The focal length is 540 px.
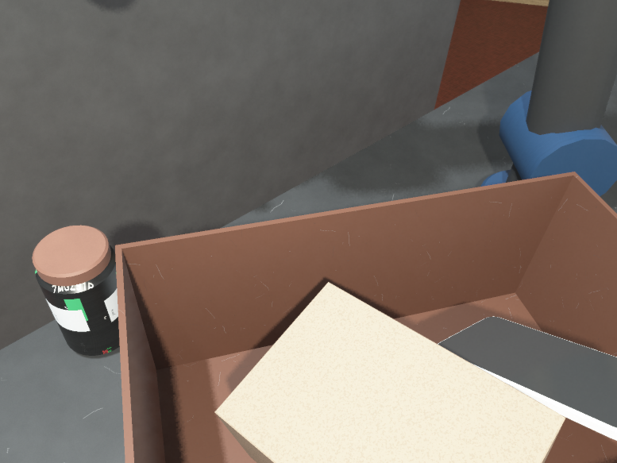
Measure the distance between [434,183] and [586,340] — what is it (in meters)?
0.30

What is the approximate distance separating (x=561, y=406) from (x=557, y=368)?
1.63 inches

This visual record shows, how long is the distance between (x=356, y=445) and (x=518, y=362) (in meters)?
0.13

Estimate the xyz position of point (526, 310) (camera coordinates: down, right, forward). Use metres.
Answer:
(0.085, 0.237, 0.584)

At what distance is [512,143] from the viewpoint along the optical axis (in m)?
0.61

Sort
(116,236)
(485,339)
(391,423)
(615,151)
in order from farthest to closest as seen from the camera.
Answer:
(116,236) → (615,151) → (485,339) → (391,423)

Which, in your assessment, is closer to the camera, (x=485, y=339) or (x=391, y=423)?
(x=391, y=423)

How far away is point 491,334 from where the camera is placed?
16.43 inches

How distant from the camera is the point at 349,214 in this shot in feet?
1.44

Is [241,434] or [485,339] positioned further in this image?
[485,339]

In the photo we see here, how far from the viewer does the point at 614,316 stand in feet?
1.52

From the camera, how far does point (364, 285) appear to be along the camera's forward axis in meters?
0.51

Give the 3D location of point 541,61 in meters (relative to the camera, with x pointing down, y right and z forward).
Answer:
(-0.169, 0.232, 0.535)

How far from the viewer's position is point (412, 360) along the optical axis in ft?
1.20

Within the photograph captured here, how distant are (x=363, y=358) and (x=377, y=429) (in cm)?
5.0

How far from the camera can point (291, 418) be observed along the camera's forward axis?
35.5cm

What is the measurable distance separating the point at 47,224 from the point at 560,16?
0.78 m

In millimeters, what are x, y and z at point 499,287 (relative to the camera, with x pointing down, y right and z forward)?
(61, 208, 584)

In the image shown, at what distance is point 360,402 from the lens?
354 millimetres

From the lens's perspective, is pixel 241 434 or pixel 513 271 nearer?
pixel 241 434

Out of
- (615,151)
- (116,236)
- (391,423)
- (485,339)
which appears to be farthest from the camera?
(116,236)

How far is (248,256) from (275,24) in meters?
0.67

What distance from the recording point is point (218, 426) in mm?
474
